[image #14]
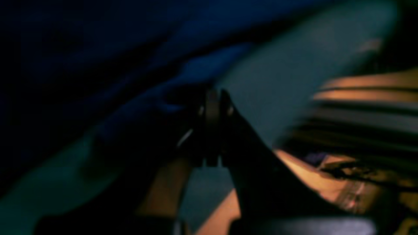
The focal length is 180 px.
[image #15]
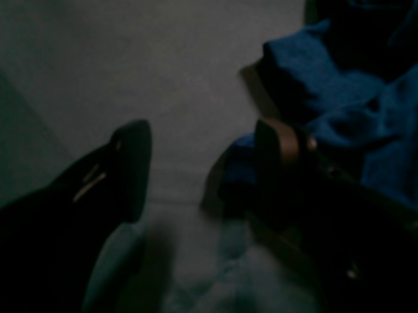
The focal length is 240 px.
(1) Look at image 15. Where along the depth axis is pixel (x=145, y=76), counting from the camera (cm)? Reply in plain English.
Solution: About 14.3 cm.
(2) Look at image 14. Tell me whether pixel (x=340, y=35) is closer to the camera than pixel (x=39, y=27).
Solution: Nope.
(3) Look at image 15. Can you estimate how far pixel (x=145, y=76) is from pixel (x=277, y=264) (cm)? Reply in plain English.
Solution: The distance is about 15.2 cm.
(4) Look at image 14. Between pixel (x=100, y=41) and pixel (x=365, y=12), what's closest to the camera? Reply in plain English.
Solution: Pretty sure it's pixel (x=100, y=41).
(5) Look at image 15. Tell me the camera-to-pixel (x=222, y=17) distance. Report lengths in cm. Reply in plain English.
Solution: Around 16.1 cm.
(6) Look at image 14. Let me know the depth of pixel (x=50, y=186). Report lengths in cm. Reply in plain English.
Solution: Around 9.8 cm.
